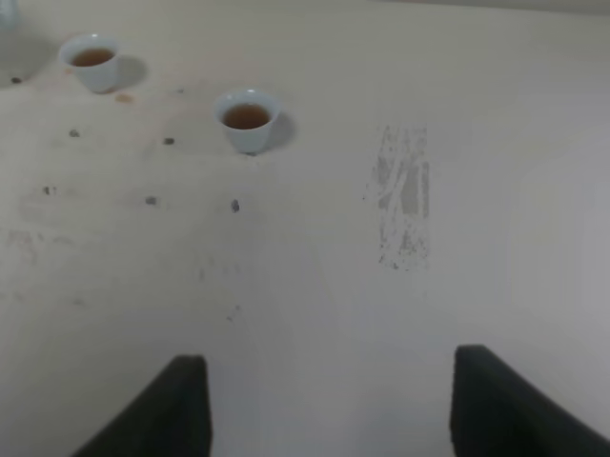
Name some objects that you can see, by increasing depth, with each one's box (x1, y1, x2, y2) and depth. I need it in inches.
1. small white tea cup: [214, 89, 280, 154]; 20.2 in
2. small white tea cup: [59, 33, 119, 93]; 22.7 in

